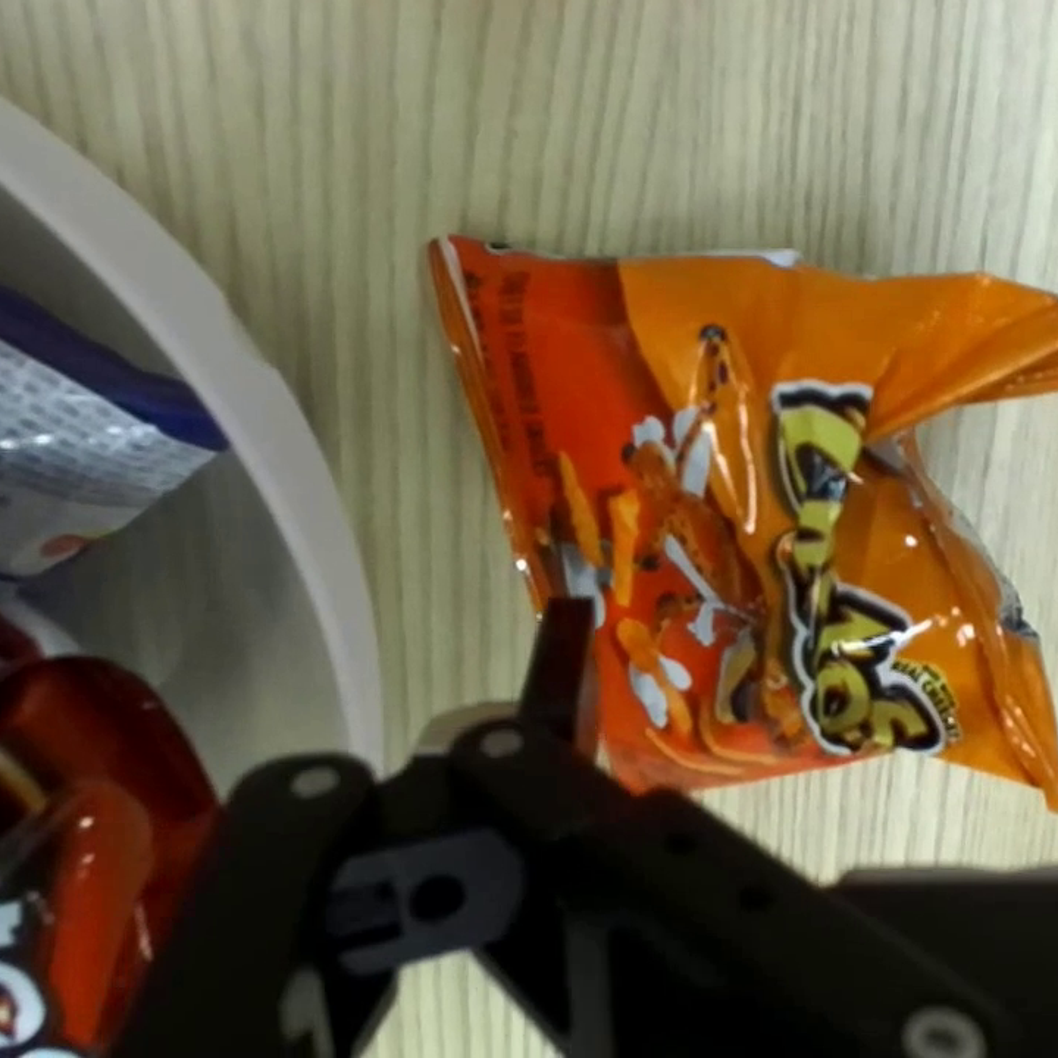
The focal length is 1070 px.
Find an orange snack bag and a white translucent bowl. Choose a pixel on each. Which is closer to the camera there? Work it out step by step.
Orange snack bag: pixel (701, 391), depth ≈ 16.3 cm
White translucent bowl: pixel (218, 597), depth ≈ 21.7 cm
Comparison: 16.3 < 21.7
Closer to the camera: orange snack bag
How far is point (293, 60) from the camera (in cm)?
18.5
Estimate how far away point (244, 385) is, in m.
0.125
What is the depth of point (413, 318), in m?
0.201
